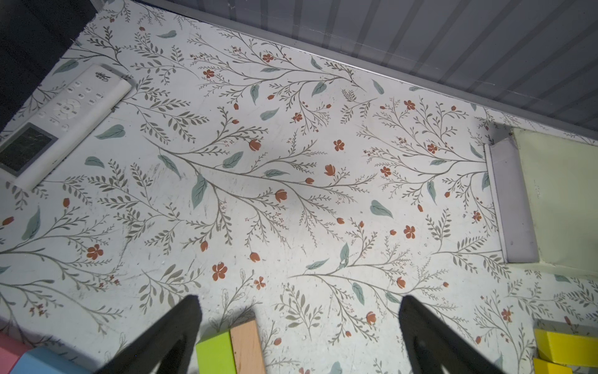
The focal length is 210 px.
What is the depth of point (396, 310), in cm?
23.8
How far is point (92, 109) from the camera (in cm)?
24.8
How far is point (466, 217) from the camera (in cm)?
28.8
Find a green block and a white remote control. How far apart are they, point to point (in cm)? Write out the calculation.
Green block: at (215, 349), depth ≈ 19.3 cm
White remote control: at (65, 112), depth ≈ 24.1 cm
Difference in the image plane ≈ 29.2 cm
Depth difference = 24.1 − 19.3 = 4.8 cm
Distance = √(difference in the image plane² + depth difference²) = √(29.2² + 4.8²) = 29.6 cm
